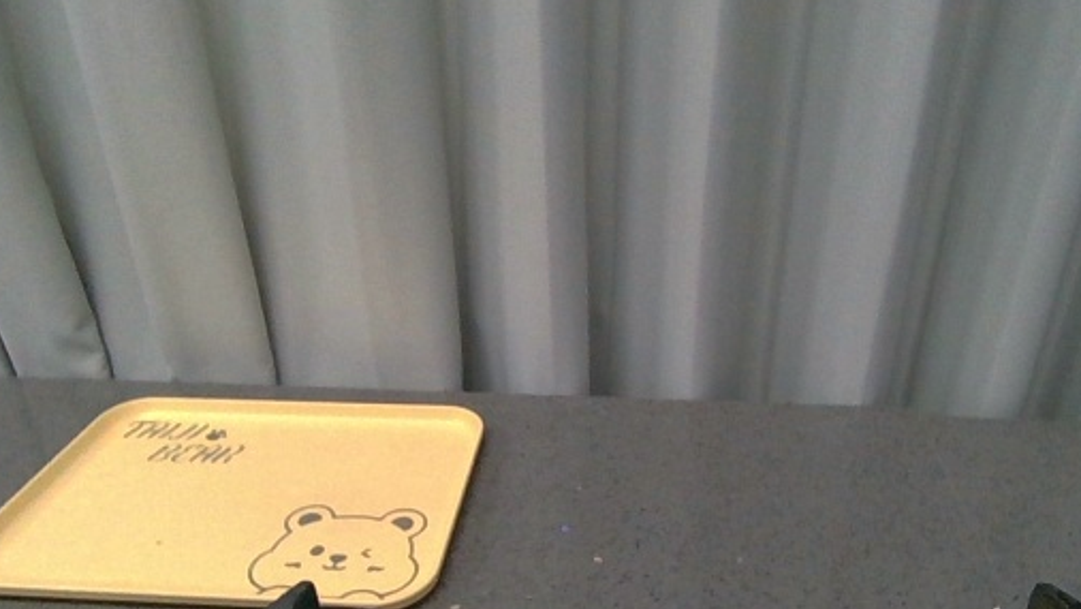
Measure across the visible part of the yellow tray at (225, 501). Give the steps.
Actual size ≈ 31.3 cm
Opposite edges: (16, 495), (458, 509)
Apparent size = sqrt((458 - 16)^2 + (509 - 495)^2) = 442 px
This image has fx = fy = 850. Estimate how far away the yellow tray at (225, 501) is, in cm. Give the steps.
Distance from the camera = focal length * actual size / apparent size = 850 * 31.3 / 442 = 60.2 cm
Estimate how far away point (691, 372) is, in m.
0.724
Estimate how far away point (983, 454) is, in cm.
65.9
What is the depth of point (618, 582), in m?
0.529
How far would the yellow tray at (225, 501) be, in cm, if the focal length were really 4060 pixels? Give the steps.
Distance from the camera = focal length * actual size / apparent size = 4060 * 31.3 / 442 = 287.5 cm
